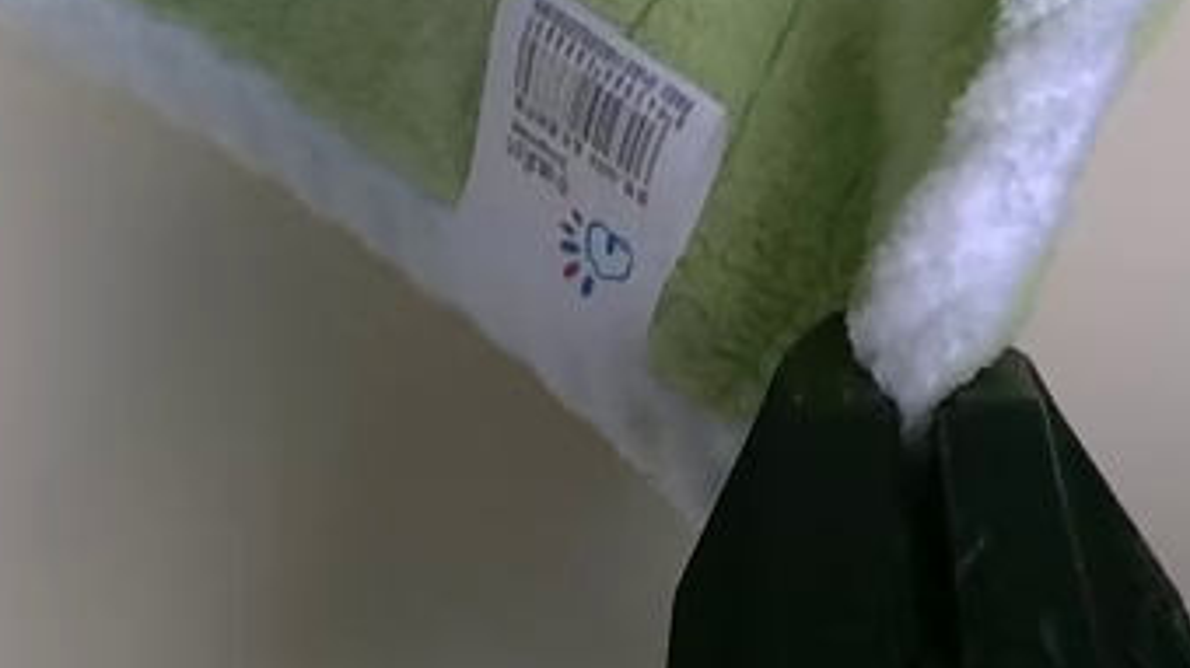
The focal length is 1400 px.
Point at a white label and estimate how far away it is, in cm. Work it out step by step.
Pixel: (600, 145)
Opposite edges: (508, 337), (627, 39)
Apparent span = √((627 − 508)² + (337 − 39)²) = 321 px
Real span ≈ 3.7 cm
Depth = focal length × real span ÷ apparent span = 1400 × 3.7 ÷ 321 = 16.1 cm
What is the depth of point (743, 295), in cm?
14.5
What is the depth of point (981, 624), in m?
0.08
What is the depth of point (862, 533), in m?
0.09
